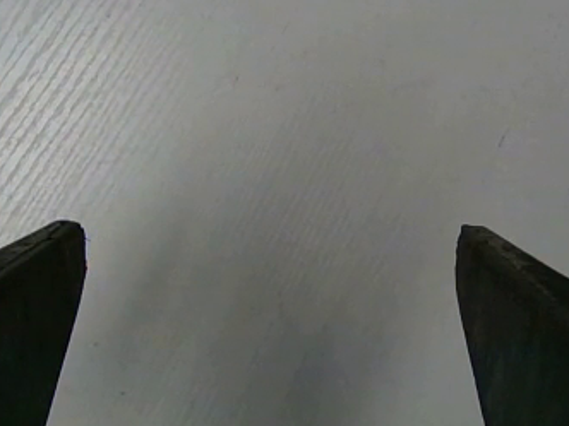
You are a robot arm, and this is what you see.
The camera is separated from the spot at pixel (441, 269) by 0.360 meters.
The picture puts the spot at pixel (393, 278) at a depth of 0.354 meters.
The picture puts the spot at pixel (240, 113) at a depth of 0.332 meters.
